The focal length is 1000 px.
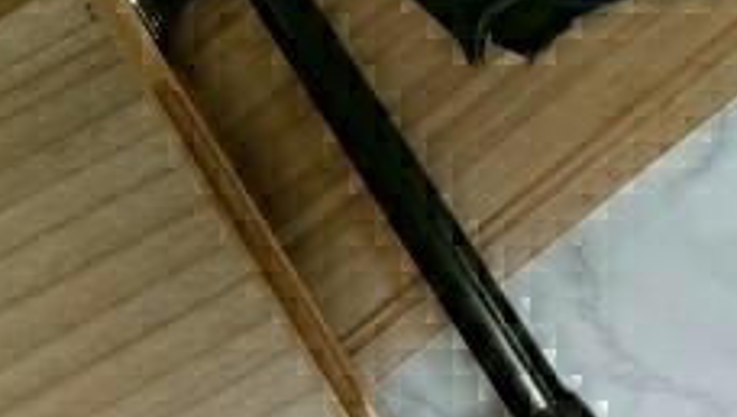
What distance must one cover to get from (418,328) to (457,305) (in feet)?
0.229

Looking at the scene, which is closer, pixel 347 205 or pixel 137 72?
pixel 137 72

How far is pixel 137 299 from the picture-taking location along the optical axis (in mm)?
420

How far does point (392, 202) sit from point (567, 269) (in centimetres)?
10.9

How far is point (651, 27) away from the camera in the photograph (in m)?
0.446

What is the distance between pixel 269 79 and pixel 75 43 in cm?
8.8

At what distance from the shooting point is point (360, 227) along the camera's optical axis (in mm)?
431

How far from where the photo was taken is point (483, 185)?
43.6cm

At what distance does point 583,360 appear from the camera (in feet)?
1.419

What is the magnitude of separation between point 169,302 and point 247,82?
0.104 m

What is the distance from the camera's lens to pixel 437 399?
0.434 meters

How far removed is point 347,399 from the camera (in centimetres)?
33.3

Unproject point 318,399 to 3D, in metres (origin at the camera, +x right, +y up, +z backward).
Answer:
(-0.021, -0.080, -0.414)

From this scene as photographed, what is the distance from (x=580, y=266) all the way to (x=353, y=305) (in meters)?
0.099

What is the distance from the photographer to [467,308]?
0.360 metres

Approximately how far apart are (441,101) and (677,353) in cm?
14.7

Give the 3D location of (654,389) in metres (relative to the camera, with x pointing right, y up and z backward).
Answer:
(0.120, -0.077, -0.430)

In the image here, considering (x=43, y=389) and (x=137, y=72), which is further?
(x=43, y=389)

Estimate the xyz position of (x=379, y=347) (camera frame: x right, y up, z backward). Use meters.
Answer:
(0.005, -0.060, -0.426)

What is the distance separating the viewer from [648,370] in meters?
0.431
